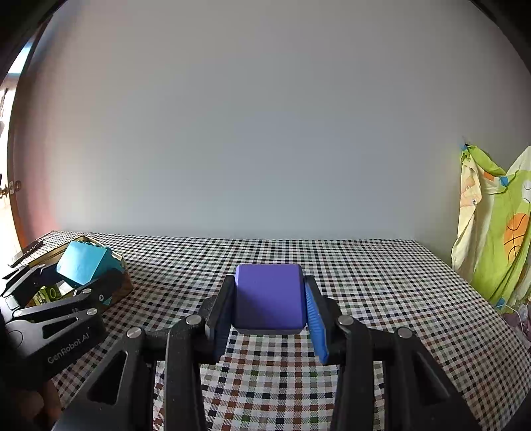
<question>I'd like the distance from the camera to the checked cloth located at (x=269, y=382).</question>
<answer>Maybe 5.3 inches.</answer>
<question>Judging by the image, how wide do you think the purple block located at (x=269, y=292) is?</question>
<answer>1.4 inches wide.</answer>
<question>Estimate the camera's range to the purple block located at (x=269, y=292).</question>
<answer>Estimated at 4.0 inches.</answer>
